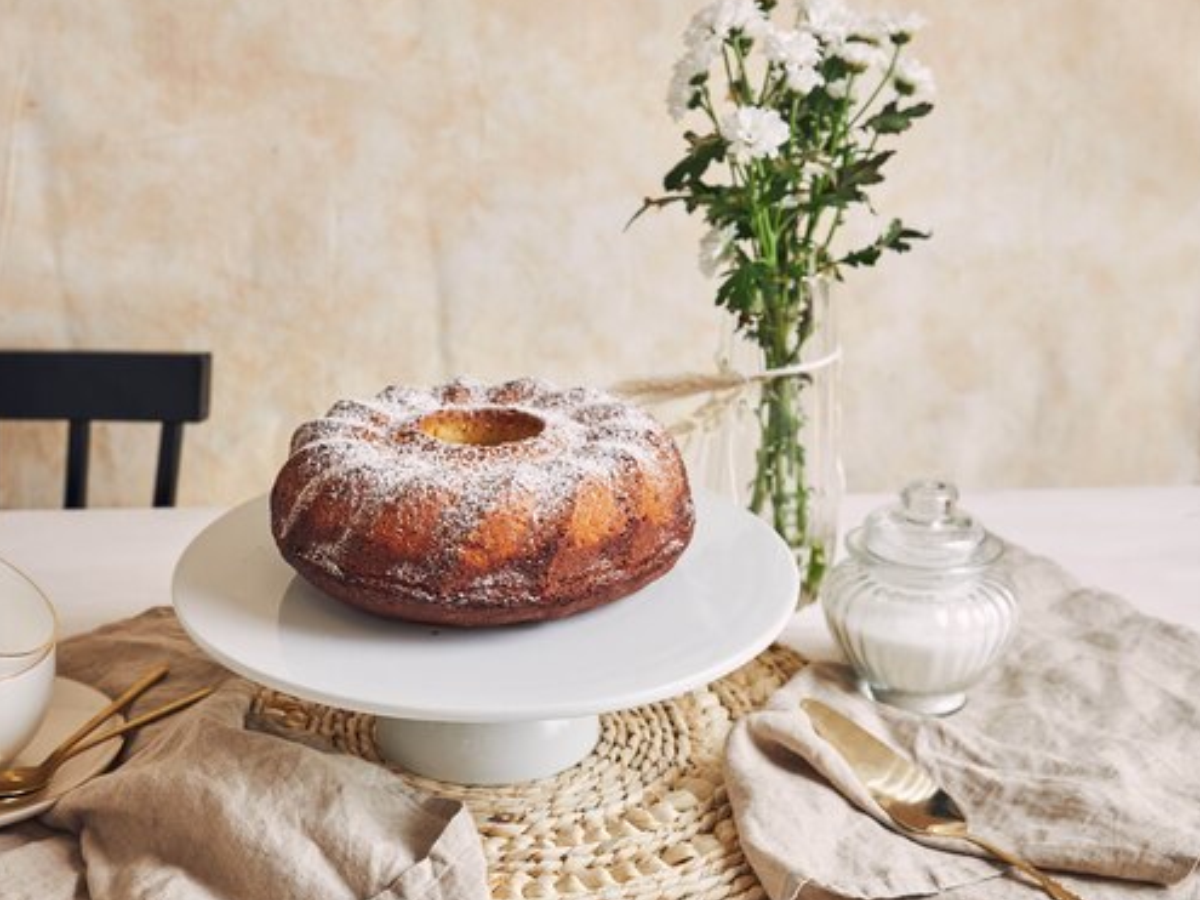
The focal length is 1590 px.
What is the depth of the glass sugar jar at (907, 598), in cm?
113.5
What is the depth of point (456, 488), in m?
0.984
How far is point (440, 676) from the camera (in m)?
0.986
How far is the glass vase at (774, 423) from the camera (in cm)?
127.8
